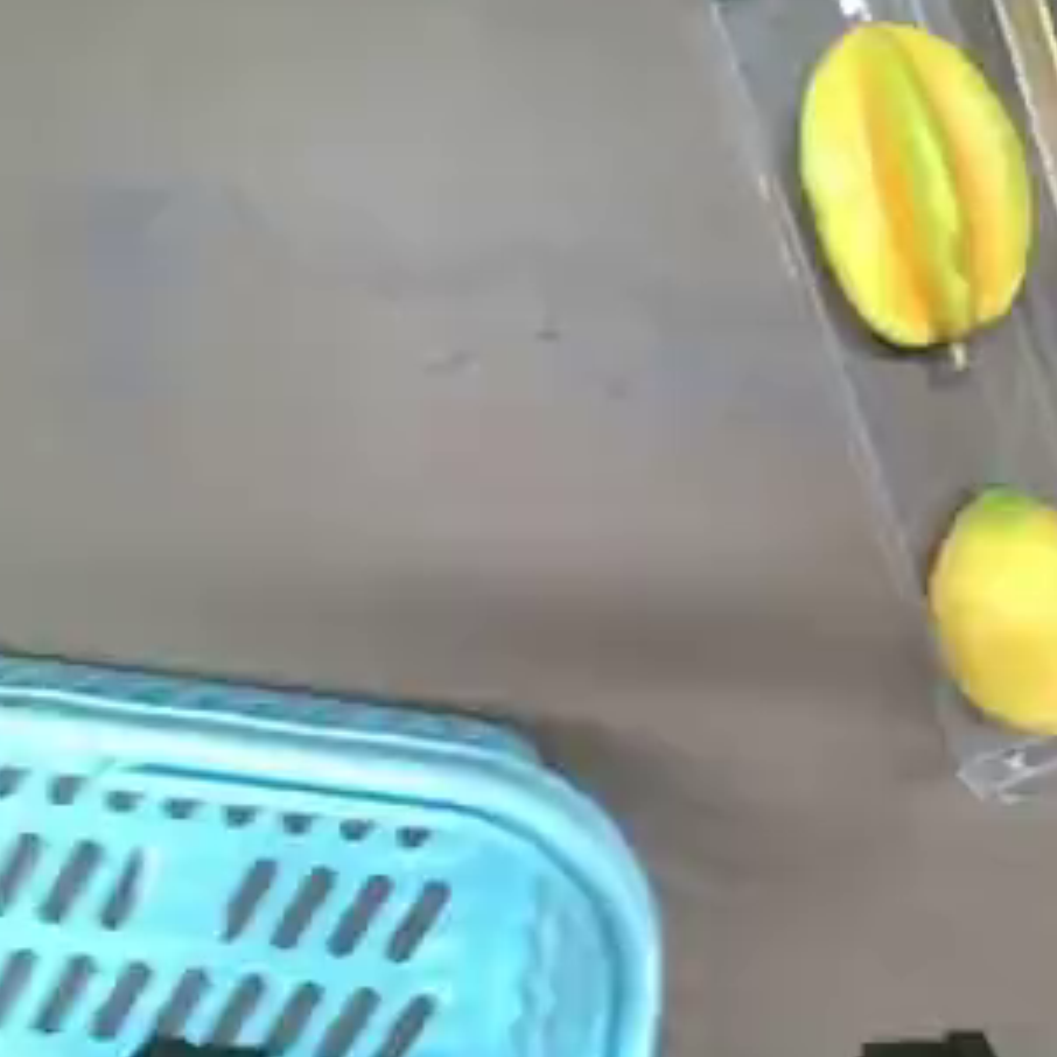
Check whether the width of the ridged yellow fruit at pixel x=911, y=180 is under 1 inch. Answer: no
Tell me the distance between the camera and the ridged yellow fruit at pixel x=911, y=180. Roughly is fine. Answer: 17 inches
